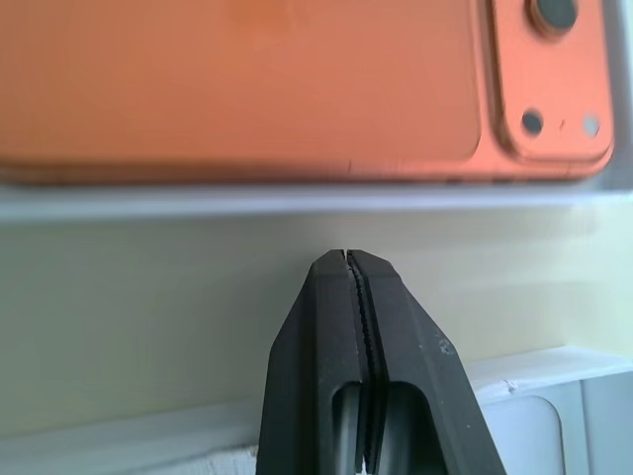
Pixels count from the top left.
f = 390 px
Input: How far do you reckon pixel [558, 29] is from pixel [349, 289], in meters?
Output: My estimate is 0.09 meters.
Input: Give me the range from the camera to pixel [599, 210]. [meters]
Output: About 0.13 meters from the camera.
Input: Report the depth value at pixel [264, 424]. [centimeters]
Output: About 6 centimeters from the camera.
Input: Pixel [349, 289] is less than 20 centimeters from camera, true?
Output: yes
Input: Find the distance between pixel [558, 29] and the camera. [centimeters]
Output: It's about 10 centimeters away.
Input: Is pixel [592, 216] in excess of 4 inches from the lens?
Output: yes
